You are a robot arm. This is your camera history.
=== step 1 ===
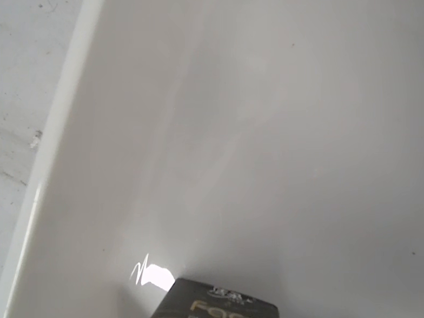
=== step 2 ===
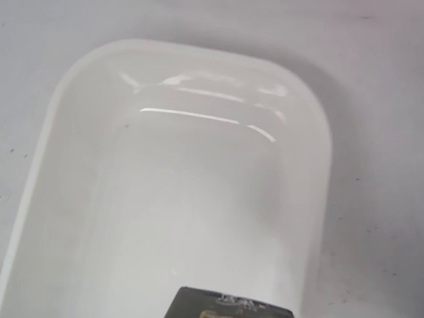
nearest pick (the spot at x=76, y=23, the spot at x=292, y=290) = The spot at x=292, y=290.
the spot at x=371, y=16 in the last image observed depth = 29 centimeters.
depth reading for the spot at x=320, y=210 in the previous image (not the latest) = 15 centimeters.
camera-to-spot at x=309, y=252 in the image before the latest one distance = 15 centimeters.
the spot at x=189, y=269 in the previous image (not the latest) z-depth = 16 centimeters.
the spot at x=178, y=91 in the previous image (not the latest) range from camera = 16 centimeters.
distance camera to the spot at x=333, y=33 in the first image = 15 centimeters.
